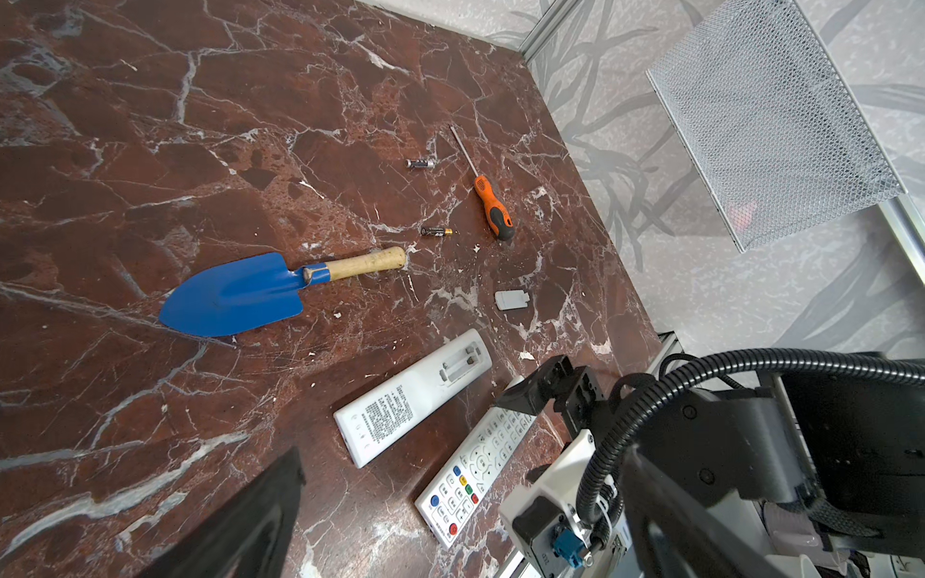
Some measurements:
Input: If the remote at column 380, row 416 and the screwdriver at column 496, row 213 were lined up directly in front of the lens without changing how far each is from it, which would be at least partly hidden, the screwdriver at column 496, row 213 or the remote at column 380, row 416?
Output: the screwdriver
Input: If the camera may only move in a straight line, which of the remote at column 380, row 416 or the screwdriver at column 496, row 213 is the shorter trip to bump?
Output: the remote
